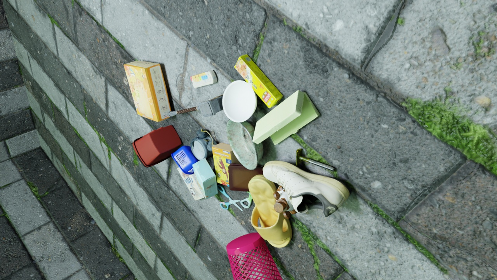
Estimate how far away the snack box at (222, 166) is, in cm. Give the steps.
Edge pixels: (221, 142), (228, 186)
Physical span across the view ~ 14.1 cm
Apparent span = sqrt((228 - 221)**2 + (186 - 142)**2) = 45 px
Focal length ~ 360 px
Distance from the camera = focal length * physical span / apparent span = 360 * 14.1 / 45 = 112.8 cm
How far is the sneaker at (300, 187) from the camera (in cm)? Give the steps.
Edge pixels: (262, 167), (348, 197)
Physical span across the view ~ 22.7 cm
Apparent span = sqrt((348 - 262)**2 + (197 - 167)**2) = 91 px
Distance from the camera = focal length * physical span / apparent span = 360 * 22.7 / 91 = 89.8 cm
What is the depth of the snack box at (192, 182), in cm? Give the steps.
Edge pixels: (179, 167), (197, 200)
Physical span across the view ~ 14.5 cm
Apparent span = sqrt((197 - 179)**2 + (200 - 167)**2) = 38 px
Distance from the camera = focal length * physical span / apparent span = 360 * 14.5 / 38 = 137.4 cm
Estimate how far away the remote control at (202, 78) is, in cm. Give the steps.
Edge pixels: (192, 83), (216, 75)
Physical span across the view ~ 7.7 cm
Apparent span = sqrt((216 - 192)**2 + (83 - 75)**2) = 25 px
Distance from the camera = focal length * physical span / apparent span = 360 * 7.7 / 25 = 110.9 cm
